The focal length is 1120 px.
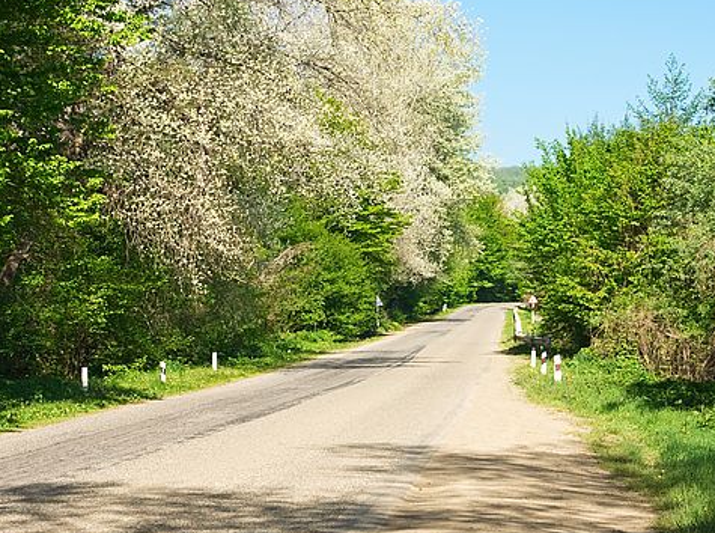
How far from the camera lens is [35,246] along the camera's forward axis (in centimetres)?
2538

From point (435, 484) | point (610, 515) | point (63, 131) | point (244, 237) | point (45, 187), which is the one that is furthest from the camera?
point (244, 237)

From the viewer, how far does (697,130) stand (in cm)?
2693

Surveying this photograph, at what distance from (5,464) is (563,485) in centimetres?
712

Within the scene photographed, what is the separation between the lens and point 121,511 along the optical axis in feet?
35.1

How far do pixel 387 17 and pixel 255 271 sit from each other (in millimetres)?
10269

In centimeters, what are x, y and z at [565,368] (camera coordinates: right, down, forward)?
(606, 296, 3230)

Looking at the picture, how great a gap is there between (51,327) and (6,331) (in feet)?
3.68

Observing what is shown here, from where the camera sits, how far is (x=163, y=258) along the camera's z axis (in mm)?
26417

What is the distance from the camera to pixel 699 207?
1955 cm

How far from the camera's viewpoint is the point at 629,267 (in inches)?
1281

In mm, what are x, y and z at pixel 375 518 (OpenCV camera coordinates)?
(170, 2374, 10418)

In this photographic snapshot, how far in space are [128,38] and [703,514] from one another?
47.9ft

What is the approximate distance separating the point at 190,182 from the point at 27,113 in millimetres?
6746

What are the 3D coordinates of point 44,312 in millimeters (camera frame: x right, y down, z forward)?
(-7341, 1089, 26472)

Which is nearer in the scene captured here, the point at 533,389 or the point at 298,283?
the point at 533,389

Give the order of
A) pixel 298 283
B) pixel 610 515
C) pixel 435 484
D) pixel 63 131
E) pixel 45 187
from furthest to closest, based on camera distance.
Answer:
pixel 298 283 > pixel 63 131 > pixel 45 187 > pixel 435 484 > pixel 610 515

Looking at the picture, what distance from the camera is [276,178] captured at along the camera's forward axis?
28.6m

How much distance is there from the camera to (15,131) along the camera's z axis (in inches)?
849

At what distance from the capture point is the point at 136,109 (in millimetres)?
25134

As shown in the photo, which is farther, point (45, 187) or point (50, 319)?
point (50, 319)

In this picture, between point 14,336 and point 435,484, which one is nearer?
point 435,484

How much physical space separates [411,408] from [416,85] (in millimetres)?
34401
